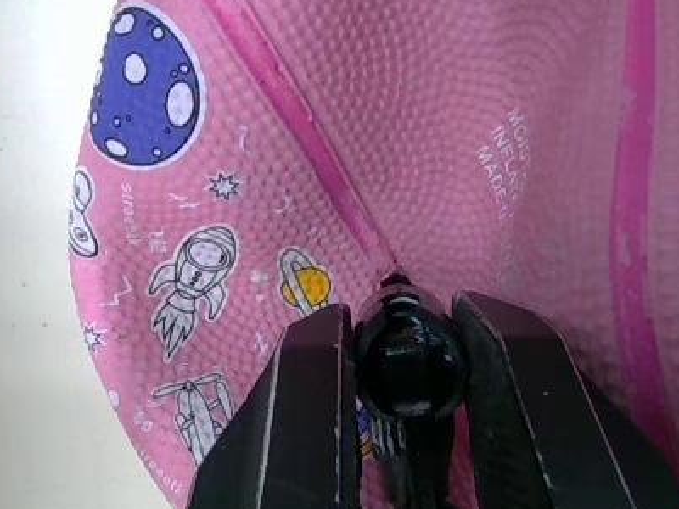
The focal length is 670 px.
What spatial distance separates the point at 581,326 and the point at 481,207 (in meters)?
0.03

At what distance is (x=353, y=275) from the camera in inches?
4.51

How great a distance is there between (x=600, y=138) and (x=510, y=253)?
24 mm

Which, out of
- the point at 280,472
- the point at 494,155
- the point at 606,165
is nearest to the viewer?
the point at 280,472

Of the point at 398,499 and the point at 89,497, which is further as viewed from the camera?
the point at 89,497

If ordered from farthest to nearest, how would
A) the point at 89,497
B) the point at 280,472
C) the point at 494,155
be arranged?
the point at 89,497, the point at 494,155, the point at 280,472

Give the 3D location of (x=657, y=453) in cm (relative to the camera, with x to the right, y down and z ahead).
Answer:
(3.2, 2.0, 6.6)

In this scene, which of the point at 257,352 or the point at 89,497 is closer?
the point at 257,352

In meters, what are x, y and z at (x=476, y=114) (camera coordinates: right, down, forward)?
(0.022, -0.022, 0.109)

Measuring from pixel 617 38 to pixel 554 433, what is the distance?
0.179 ft

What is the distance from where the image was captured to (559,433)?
0.07 metres

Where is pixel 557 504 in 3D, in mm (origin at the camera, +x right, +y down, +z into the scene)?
(20, 23, 59)

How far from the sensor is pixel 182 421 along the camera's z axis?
0.12 meters

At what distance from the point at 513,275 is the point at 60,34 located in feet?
0.45

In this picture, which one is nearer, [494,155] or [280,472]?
[280,472]

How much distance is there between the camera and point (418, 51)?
0.11 meters

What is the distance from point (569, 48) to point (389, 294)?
4.4cm

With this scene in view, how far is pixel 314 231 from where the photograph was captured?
112 millimetres

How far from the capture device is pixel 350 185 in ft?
0.36

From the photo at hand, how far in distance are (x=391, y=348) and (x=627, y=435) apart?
1.38 inches

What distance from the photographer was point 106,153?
107 millimetres

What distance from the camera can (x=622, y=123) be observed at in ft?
0.28

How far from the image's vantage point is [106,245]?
112 millimetres
